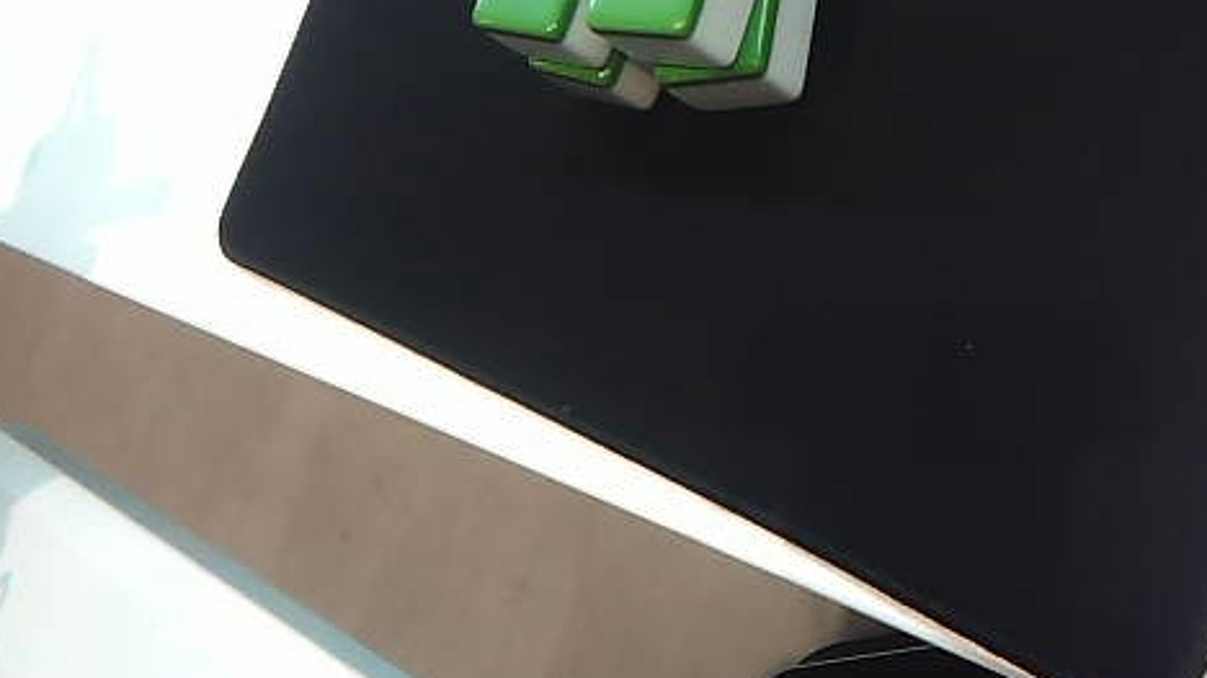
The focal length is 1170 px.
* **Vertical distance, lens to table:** 23.0 centimetres
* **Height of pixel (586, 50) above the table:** 3.6 centimetres
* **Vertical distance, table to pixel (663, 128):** 0.0 centimetres
